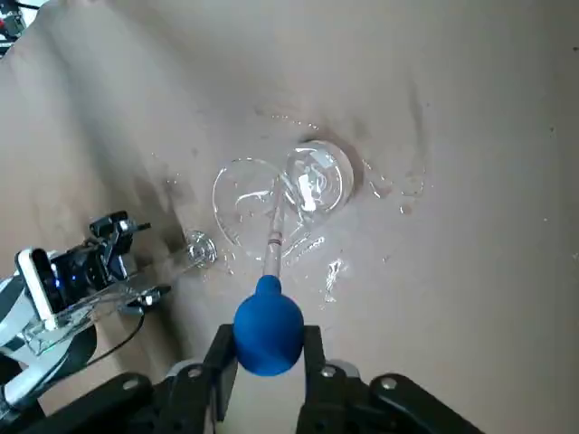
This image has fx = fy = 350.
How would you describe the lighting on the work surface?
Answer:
Dim and uneven, with soft shadows
Is the surface at column 500, row 84 nearer than 20 cm to the camera or not? Yes or no?
Answer:
no
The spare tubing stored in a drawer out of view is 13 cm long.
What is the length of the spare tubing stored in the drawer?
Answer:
The spare tubing is 13 cm long.
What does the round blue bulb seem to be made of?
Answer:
Rubber or soft plastic
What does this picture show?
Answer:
A black gripper holds a dropper with a blue bulb over clear round containers on a wet, pale surface, while another robot arm holds a clear object at the left.
camera distance: the surface at column 11, row 160 less than the pipette seen at column 267, row 325? Yes or no?
Answer:
no
